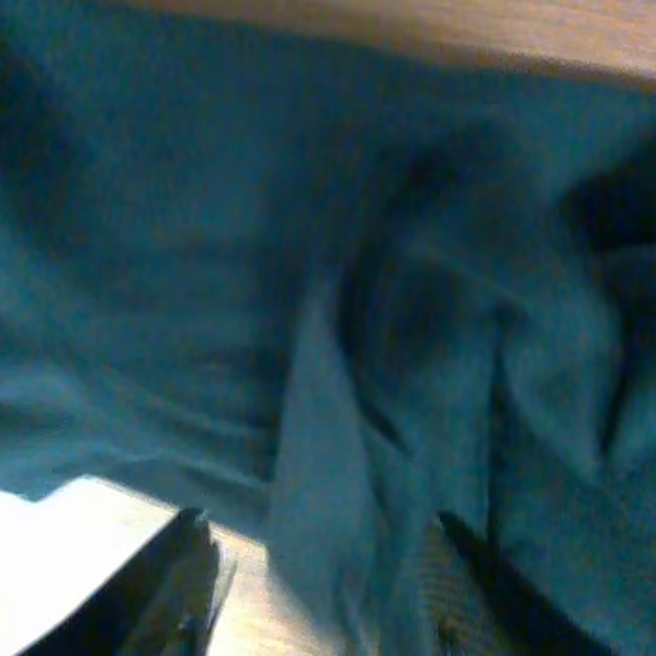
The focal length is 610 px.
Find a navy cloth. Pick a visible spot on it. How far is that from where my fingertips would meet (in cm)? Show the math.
Where the fingertips would meet: pixel (313, 541), depth ≈ 9.5 cm
Navy cloth: pixel (327, 286), depth ≈ 15.6 cm
Forward = object depth - fingertip depth = 15.6 - 9.5 = 6.1 cm
Right of the fingertips ≈ 0.3 cm
Down from the fingertips ≈ -4.3 cm
Straight-line distance = √(forward² + right² + down²) = √(6.1² + 0.3² + (-4.3)²) = 7.5 cm
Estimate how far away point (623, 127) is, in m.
0.13
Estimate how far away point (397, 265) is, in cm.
14.8
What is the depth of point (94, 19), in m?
0.16
